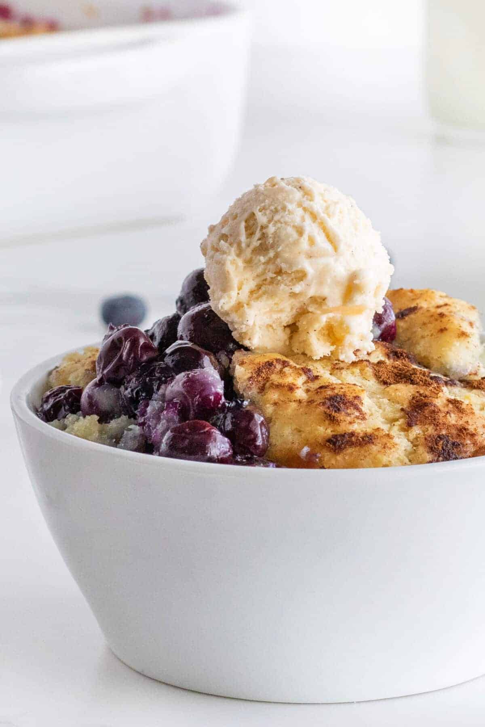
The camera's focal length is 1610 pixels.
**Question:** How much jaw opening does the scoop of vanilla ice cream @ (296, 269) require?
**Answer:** About 4.7 cm

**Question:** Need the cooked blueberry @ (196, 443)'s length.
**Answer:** About 1.5 cm

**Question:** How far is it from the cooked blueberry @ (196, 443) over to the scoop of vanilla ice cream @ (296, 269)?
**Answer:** About 5.8 cm

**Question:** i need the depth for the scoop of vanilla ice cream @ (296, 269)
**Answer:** About 38.4 cm

